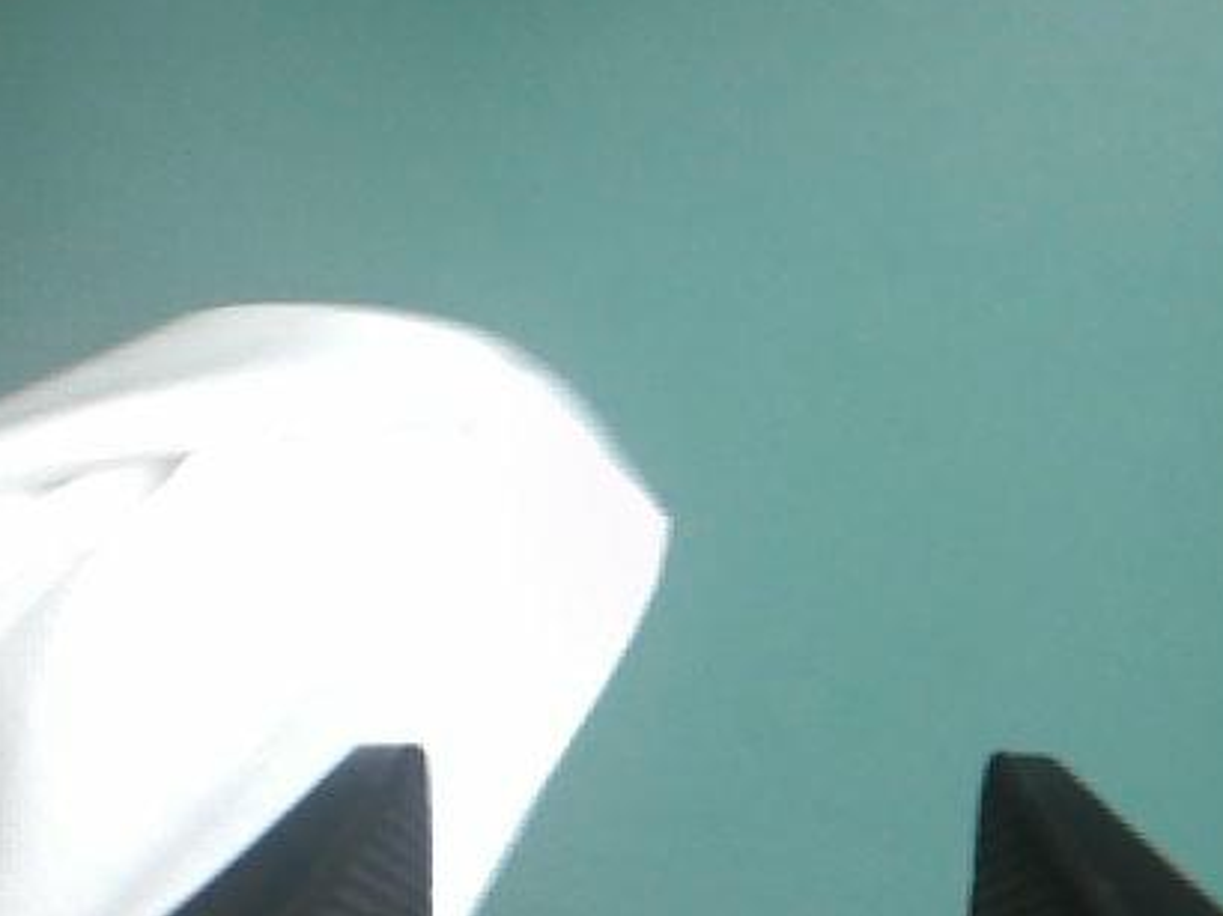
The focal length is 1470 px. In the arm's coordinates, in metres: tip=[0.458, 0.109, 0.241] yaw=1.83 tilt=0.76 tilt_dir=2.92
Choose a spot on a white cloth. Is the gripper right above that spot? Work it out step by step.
White cloth: at (67, 634)
Spot straight below the gripper: (327, 887)
Offset right in the image ≈ -0.048 m
Offset up in the image ≈ 0.037 m
Image right, in the arm's axes = (cos(yaw), sin(yaw)) = (cos(1.83), sin(1.83)) = (-0.256, 0.967)
Image up, in the arm's axes = (-sin(yaw), cos(yaw)) = (-0.967, -0.256)
Move = offset right · image right + offset up · image up = -0.048 · (-0.256, 0.967) + 0.037 · (-0.967, -0.256) = (-0.023, -0.056) m
Goal = tip + move = (0.458, 0.109) + (-0.023, -0.056) = (0.435, 0.053) m
Distance to move = √((-0.023)² + (-0.056)²) = 0.061 m
Lined up (within 0.02 m)? 0.061 ≥ 0.02, so no
